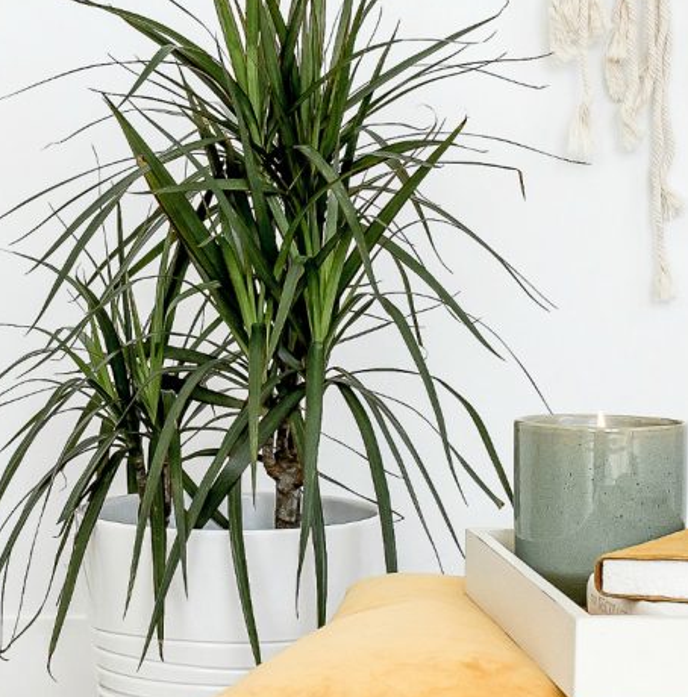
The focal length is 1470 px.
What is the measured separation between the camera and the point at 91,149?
171 centimetres

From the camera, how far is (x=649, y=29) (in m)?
1.71

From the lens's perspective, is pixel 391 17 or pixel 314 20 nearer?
pixel 314 20

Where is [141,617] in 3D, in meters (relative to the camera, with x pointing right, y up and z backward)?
(-0.18, -0.25, -1.33)

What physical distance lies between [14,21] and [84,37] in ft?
0.27

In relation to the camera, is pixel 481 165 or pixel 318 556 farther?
pixel 481 165

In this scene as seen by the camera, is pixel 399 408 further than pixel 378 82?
Yes

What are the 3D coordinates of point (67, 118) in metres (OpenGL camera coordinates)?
(-0.32, 0.27, -1.71)

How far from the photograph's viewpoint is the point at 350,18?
1.42 m

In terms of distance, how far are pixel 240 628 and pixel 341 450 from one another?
1.44ft

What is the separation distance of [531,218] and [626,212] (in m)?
0.11

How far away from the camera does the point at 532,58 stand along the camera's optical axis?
1.70 metres

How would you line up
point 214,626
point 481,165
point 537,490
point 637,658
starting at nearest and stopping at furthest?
point 637,658 → point 537,490 → point 214,626 → point 481,165

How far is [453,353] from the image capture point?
5.70ft

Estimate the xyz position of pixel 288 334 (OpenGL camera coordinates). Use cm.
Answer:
(-5, 1, -136)

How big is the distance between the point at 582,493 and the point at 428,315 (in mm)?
683

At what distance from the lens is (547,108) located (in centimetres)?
173

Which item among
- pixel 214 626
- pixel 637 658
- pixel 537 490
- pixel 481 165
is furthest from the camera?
pixel 481 165

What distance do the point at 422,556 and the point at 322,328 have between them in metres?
0.51

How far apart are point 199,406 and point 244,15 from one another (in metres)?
0.39

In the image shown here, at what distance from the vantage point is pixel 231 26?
4.34 feet

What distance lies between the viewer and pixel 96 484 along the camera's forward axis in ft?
4.47

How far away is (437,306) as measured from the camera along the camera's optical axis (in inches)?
67.6
